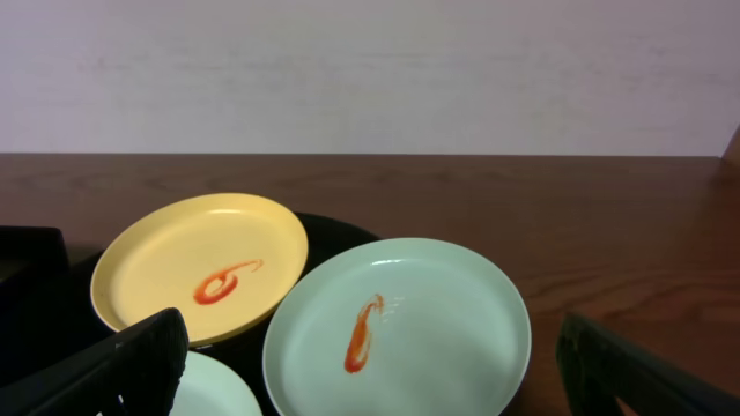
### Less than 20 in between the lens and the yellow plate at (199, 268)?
Yes.

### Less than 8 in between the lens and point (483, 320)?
No.

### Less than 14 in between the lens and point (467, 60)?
No.

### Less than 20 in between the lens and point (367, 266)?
Yes.

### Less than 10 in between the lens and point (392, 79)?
No.

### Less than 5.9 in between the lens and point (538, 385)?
No.

